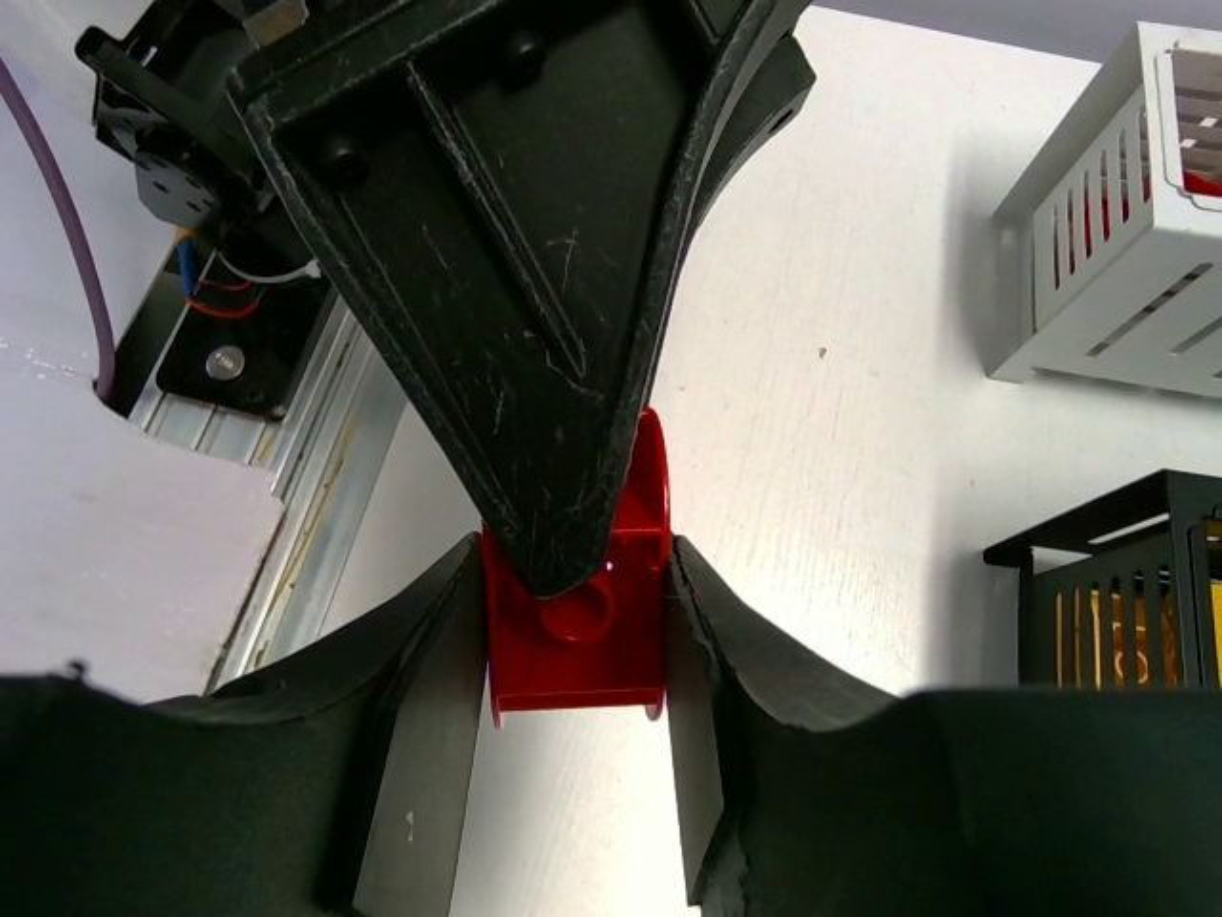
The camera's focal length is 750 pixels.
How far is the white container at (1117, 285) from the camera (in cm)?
33.9
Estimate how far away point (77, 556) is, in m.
0.362
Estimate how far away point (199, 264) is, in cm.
39.9
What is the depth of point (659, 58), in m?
0.110
